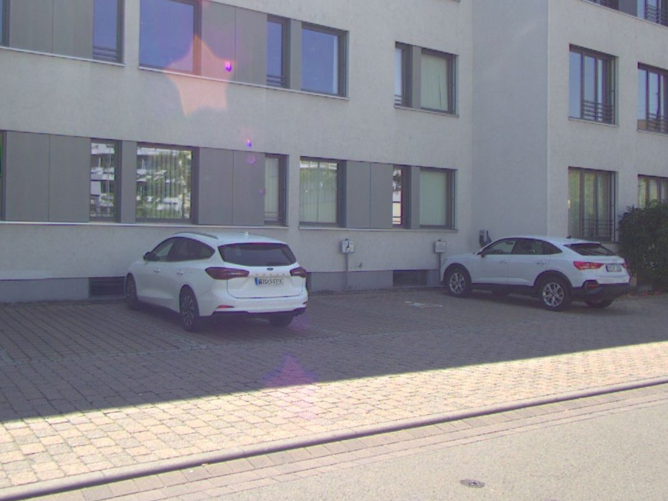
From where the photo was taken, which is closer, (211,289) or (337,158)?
(211,289)

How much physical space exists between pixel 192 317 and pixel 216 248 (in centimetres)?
107

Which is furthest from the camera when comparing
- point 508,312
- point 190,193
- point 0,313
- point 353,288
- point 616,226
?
point 616,226

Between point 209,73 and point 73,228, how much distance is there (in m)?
4.60

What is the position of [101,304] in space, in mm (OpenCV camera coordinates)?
(-4221, 949, 11400)

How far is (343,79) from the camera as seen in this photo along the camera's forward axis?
16.9m

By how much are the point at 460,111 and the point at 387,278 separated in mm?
5474

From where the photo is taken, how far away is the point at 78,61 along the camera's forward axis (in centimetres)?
1265

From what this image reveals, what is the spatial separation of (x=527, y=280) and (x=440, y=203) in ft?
18.3

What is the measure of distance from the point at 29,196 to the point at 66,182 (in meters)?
0.76

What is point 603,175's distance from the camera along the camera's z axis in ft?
65.1

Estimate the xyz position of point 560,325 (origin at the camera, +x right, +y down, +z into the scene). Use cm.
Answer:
(382, 121, 1153)

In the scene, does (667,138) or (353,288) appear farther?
(667,138)

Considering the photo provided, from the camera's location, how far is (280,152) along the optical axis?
15.9 meters

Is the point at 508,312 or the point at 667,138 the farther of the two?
the point at 667,138

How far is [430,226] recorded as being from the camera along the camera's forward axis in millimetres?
18937

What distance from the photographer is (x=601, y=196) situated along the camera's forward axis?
65.4 ft

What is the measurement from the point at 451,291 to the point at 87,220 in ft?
28.7

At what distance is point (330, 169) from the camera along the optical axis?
56.5 ft

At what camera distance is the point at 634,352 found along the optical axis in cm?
911

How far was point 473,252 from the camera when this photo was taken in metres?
16.1

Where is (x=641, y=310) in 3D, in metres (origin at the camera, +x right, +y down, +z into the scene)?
(6.30, 1.16, 14.14)

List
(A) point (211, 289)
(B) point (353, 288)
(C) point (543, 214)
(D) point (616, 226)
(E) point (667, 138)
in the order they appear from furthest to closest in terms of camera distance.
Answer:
(E) point (667, 138) > (D) point (616, 226) > (C) point (543, 214) > (B) point (353, 288) > (A) point (211, 289)
